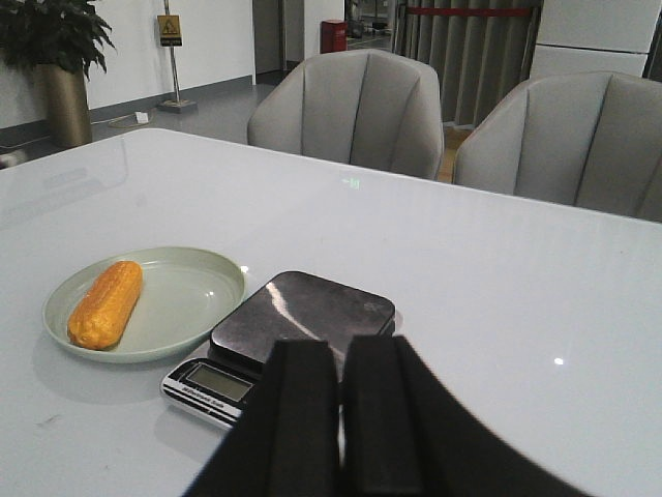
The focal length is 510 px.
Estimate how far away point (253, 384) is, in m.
0.419
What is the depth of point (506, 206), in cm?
82.2
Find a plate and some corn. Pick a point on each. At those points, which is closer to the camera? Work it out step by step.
Plate: at (193, 287), depth ~ 57.6 cm
Corn: at (99, 318), depth ~ 46.6 cm
Comparison: 46.6 < 57.6
Closer to the camera: corn
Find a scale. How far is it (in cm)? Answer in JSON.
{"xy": [300, 305], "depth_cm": 49.5}
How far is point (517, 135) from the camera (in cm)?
107.8
